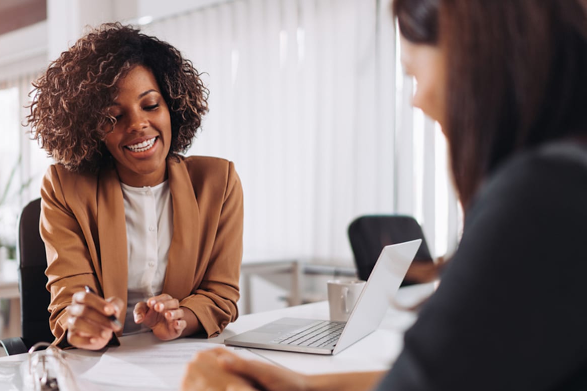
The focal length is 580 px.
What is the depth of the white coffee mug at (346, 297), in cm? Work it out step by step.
Edge pixels: (345, 278), (345, 321)
Physical size ≈ 10.0 cm
Size in the image = 321 − 278 = 43 px
Depth = focal length × physical size ÷ size in the image = 580 × 10.0 ÷ 43 = 134.9 cm
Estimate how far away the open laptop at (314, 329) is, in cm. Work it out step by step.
Edge pixels: (238, 347), (422, 241)
Physical size ≈ 41.2 cm
Size in the image = √((422 − 238)² + (347 − 241)²) = 212 px
Depth = focal length × physical size ÷ size in the image = 580 × 41.2 ÷ 212 = 112.7 cm
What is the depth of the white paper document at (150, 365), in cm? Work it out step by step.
Edge pixels: (80, 376), (220, 345)
Physical size ≈ 23.3 cm
Size in the image = √((220 − 80)² + (376 − 345)²) = 143 px
Depth = focal length × physical size ÷ size in the image = 580 × 23.3 ÷ 143 = 94.5 cm
